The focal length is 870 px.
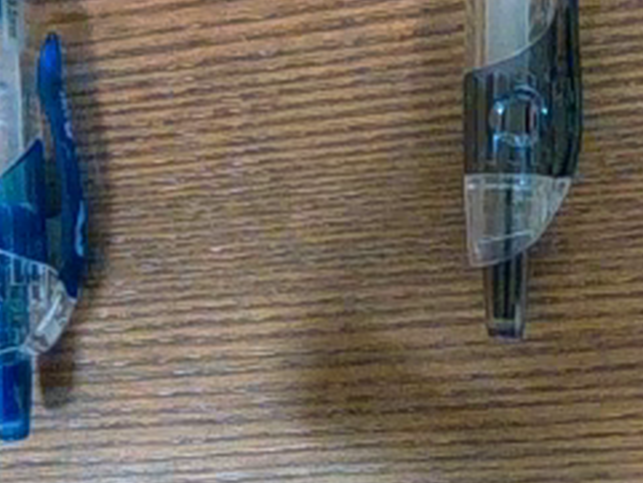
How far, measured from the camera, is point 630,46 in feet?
0.355

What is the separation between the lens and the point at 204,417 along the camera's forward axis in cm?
12.8

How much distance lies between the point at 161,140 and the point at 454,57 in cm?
4.3

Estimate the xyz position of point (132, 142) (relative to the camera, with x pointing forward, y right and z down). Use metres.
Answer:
(0.132, -0.025, -0.014)

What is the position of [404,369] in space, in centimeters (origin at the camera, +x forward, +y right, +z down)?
(11.8, 1.1, 1.7)

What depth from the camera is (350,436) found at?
121mm

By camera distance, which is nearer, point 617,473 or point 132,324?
point 617,473

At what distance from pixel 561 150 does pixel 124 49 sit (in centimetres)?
6.4

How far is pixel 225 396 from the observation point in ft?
0.417

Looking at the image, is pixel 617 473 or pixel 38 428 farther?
pixel 38 428

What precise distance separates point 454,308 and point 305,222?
0.94 inches

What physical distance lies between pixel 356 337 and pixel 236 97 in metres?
0.037

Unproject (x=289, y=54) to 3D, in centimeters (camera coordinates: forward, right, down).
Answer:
(12.4, -0.4, -2.5)

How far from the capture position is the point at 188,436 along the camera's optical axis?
0.424 ft

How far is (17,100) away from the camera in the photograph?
0.129 meters

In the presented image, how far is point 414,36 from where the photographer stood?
118 millimetres

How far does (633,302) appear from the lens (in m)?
0.108

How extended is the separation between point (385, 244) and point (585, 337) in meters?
0.030

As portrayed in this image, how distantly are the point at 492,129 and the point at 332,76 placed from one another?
0.027 metres

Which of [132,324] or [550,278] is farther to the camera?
[132,324]

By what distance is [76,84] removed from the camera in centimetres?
13.4
